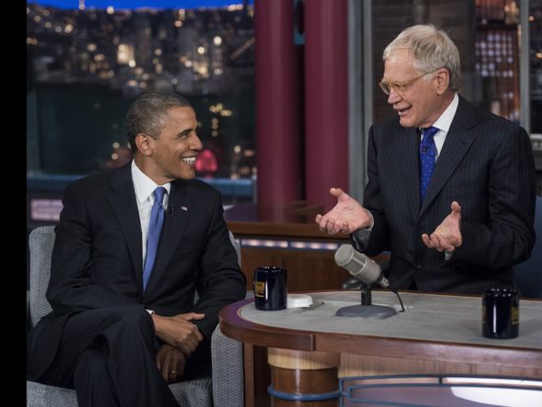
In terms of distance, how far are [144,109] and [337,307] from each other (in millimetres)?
934

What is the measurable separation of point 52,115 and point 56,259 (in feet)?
32.5

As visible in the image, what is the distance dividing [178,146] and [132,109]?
0.20 m

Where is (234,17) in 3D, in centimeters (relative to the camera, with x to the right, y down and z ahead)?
(-41, -206, 1013)

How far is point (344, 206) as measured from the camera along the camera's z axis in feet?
7.65

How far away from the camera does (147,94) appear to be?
2721 millimetres

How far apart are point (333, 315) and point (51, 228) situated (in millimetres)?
1099

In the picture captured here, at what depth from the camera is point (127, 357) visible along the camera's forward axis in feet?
7.35

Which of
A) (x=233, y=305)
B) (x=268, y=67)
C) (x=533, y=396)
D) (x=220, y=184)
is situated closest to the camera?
(x=533, y=396)

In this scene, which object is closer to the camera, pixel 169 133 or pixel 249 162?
pixel 169 133

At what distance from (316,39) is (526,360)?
3.69 metres

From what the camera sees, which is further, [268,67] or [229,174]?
[229,174]

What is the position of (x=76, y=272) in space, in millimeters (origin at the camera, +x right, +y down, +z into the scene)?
(-536, 191, 2526)

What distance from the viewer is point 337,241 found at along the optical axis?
4.04 meters

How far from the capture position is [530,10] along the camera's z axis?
235 inches

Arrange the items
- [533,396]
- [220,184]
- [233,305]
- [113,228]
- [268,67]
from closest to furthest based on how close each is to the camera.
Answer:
[533,396]
[233,305]
[113,228]
[268,67]
[220,184]

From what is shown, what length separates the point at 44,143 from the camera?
39.4ft

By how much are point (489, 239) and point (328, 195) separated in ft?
9.31

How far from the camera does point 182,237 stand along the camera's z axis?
2.60 m

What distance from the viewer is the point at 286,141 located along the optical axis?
17.1ft

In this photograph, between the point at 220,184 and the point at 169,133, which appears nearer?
the point at 169,133

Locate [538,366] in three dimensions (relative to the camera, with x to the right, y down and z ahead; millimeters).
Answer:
(480, 292, 1618)

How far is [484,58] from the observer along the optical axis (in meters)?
5.73
